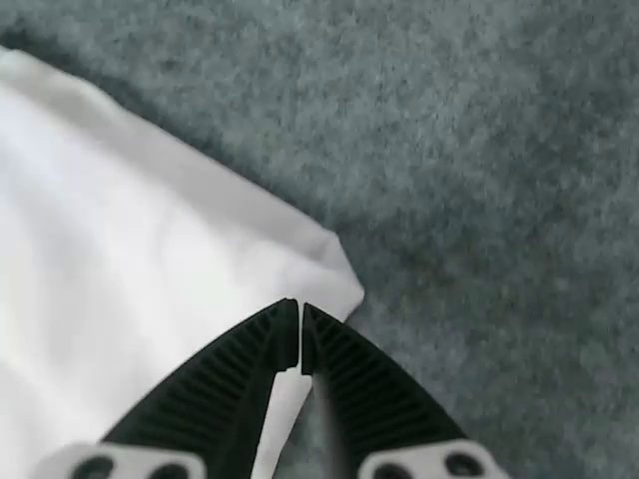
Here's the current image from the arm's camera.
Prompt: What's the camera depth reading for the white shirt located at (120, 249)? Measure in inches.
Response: 6.0 inches.

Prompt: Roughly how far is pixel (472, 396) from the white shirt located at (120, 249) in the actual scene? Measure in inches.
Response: 5.7 inches.

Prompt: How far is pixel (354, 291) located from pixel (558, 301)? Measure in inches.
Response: 3.3 inches.

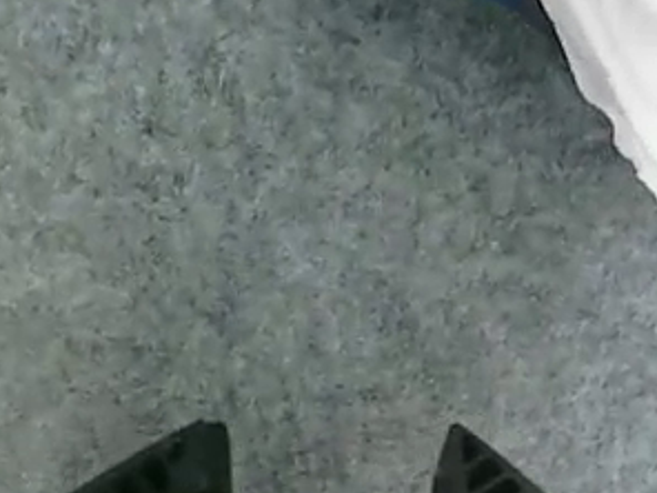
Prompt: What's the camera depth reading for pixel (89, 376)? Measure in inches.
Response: 9.0 inches.

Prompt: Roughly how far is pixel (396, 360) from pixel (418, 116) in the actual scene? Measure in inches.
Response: 2.3 inches.

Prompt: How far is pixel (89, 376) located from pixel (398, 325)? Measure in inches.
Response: 2.9 inches.

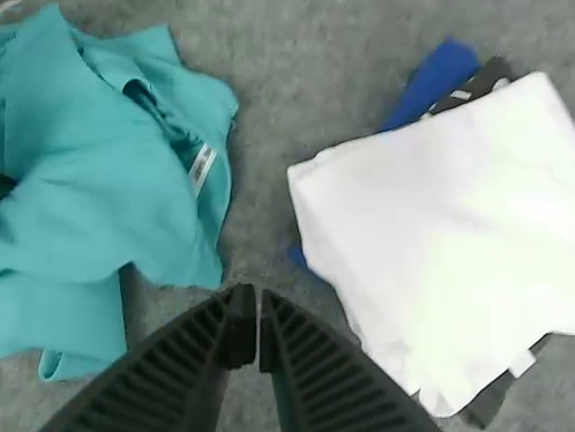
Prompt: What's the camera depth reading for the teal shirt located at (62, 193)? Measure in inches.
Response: 10.3 inches.

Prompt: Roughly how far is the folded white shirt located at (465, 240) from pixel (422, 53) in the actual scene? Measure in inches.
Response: 5.3 inches.

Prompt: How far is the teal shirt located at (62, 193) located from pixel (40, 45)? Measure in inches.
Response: 3.0 inches.

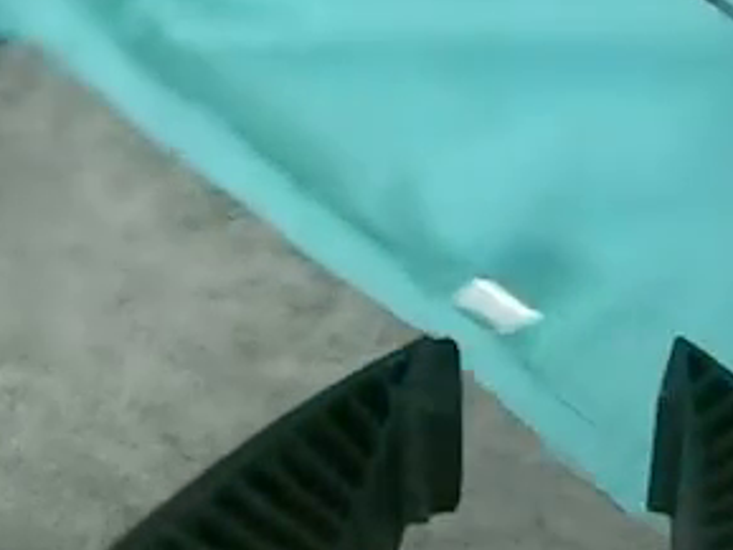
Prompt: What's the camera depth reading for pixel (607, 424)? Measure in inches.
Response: 10.1 inches.

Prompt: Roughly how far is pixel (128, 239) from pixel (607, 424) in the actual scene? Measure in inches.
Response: 4.4 inches.

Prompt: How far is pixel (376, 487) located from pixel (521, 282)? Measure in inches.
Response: 5.6 inches.

